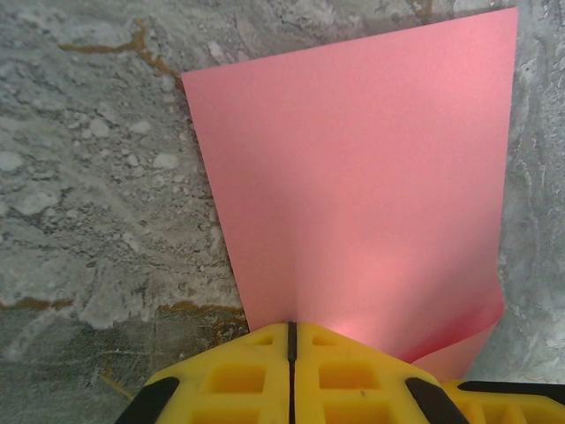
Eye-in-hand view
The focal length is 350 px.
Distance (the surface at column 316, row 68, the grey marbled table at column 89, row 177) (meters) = 0.05
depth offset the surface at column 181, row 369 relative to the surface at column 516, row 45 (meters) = -0.03
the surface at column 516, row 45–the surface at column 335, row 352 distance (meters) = 0.10
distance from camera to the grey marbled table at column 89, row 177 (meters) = 0.06
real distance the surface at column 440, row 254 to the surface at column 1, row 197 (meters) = 0.11
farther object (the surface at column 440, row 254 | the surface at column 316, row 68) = surface at column 440, row 254
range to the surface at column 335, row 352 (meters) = 0.07
